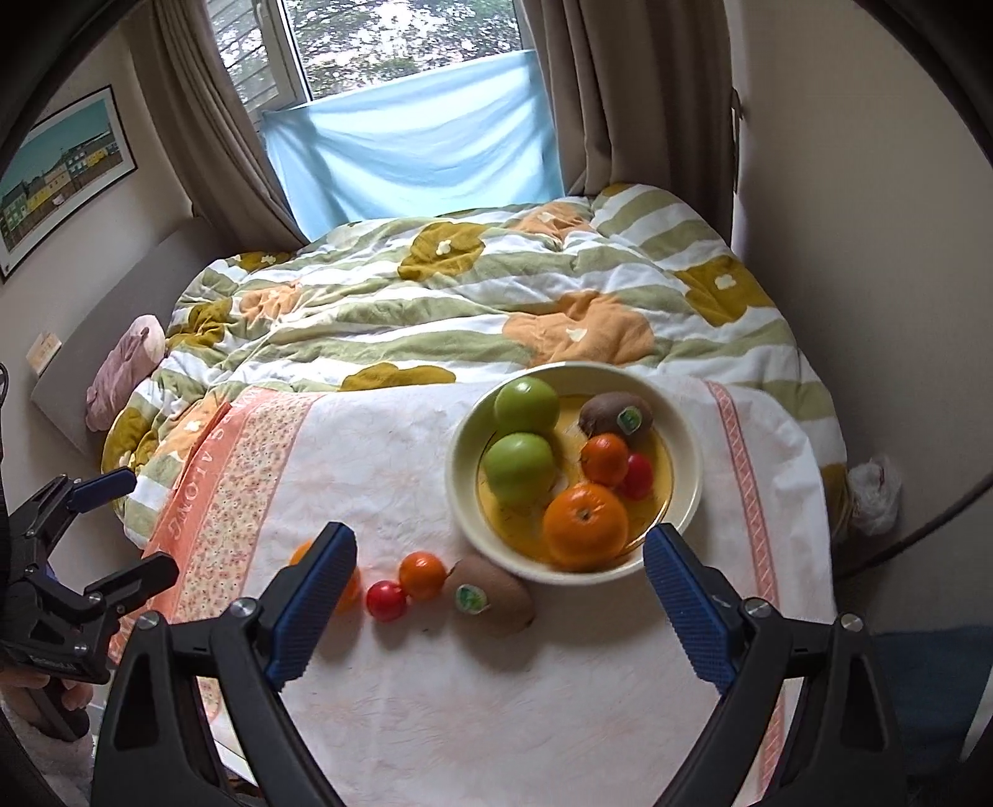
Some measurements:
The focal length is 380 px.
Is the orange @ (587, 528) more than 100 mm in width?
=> No.
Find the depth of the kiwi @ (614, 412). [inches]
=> 11 in.
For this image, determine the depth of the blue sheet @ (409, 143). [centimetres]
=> 114 cm.
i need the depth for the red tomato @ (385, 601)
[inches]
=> 10 in.
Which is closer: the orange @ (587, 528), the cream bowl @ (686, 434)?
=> The orange.
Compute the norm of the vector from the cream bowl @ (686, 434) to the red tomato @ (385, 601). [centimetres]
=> 26 cm.
